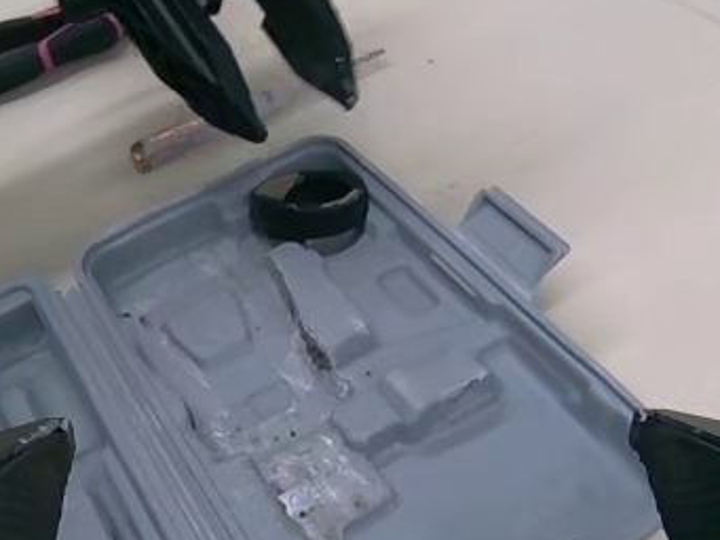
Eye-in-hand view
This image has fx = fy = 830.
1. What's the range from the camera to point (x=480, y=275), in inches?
The depth is 11.4 in.
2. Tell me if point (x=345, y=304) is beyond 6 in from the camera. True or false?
true
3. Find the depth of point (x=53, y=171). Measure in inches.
Estimated at 15.0 in.
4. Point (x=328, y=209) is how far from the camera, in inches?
Depth: 12.3 in.
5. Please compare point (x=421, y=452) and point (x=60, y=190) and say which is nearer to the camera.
Point (x=421, y=452), I think.
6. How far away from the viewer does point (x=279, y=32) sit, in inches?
About 12.5 in from the camera.
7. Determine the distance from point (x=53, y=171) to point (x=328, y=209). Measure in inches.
Roughly 5.9 in in a straight line.
